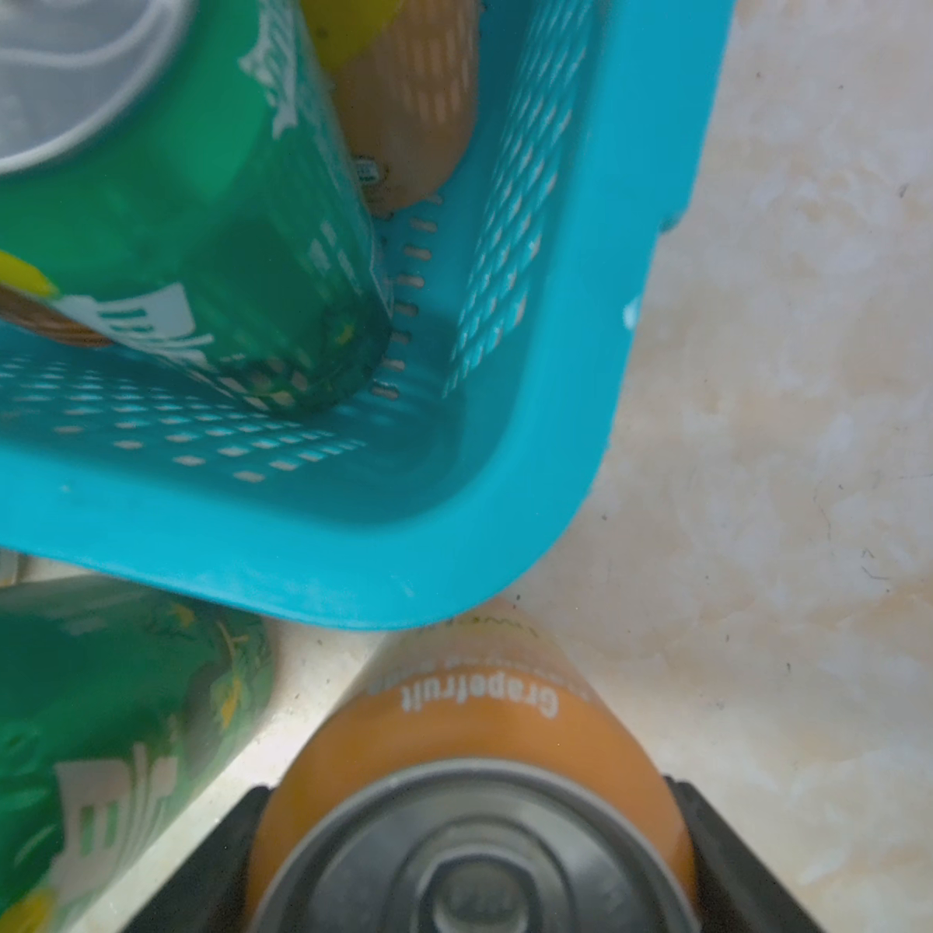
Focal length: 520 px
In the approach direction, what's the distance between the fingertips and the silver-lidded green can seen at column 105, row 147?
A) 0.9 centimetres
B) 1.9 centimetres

A) 0.9 centimetres

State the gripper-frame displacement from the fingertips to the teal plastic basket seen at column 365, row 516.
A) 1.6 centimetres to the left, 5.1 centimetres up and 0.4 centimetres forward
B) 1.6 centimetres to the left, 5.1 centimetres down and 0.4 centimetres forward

A) 1.6 centimetres to the left, 5.1 centimetres up and 0.4 centimetres forward

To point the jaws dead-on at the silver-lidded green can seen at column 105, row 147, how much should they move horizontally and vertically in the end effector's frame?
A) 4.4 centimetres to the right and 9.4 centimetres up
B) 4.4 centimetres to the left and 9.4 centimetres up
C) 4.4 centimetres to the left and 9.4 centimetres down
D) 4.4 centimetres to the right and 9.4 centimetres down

B) 4.4 centimetres to the left and 9.4 centimetres up

